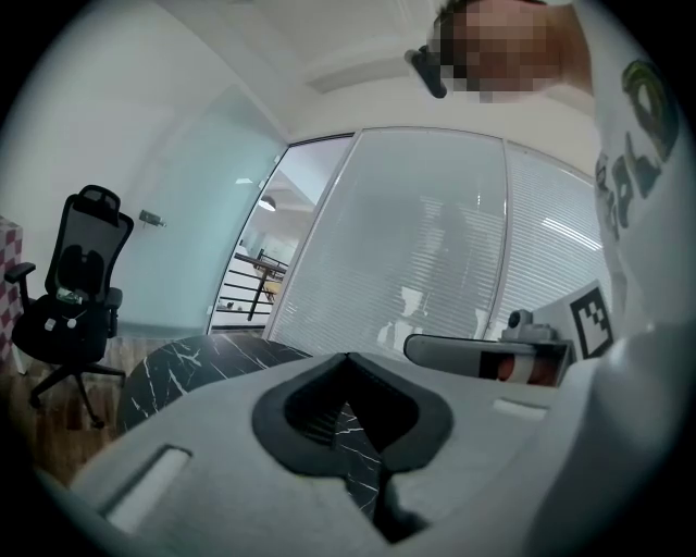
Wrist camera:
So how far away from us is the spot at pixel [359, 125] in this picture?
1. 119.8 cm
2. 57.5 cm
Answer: 1
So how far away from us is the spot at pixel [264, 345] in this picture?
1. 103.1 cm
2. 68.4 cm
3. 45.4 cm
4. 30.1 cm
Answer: 2
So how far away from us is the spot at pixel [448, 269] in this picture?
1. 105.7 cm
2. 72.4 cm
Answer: 2
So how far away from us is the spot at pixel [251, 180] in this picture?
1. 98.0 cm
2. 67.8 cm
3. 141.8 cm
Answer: 3
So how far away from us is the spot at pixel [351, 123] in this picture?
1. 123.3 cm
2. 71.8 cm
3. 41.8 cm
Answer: 1
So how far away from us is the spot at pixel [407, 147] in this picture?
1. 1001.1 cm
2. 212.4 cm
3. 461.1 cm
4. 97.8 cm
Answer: 4
